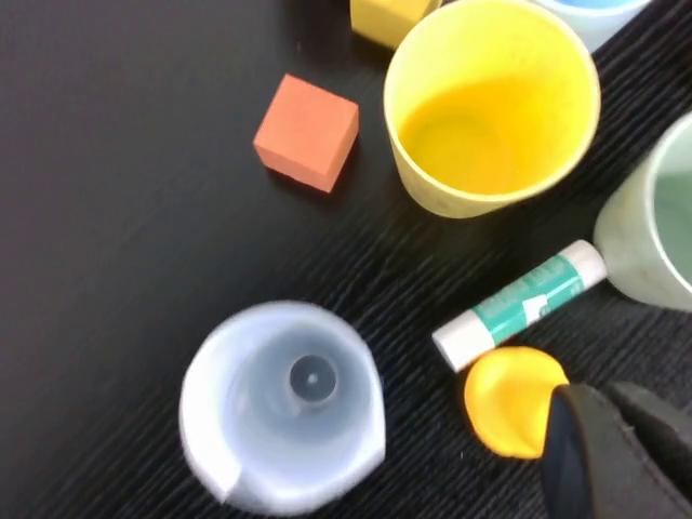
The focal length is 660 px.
the duck at x=514, y=400 depth: 279 mm
camera-to-point x=288, y=241 distance: 322 mm
point x=671, y=301 z-depth: 253 mm
